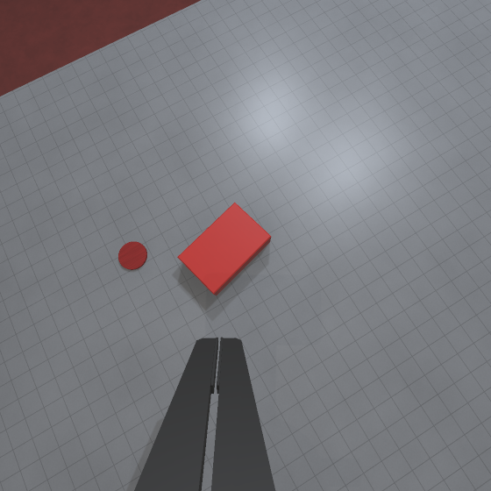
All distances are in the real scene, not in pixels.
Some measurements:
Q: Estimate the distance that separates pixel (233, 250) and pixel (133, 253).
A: Roughly 7 cm
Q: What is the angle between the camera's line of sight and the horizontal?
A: Roughly 77°
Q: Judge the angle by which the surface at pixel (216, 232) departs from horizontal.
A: Roughly 0°
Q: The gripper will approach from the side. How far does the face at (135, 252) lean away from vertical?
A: Roughly 90°
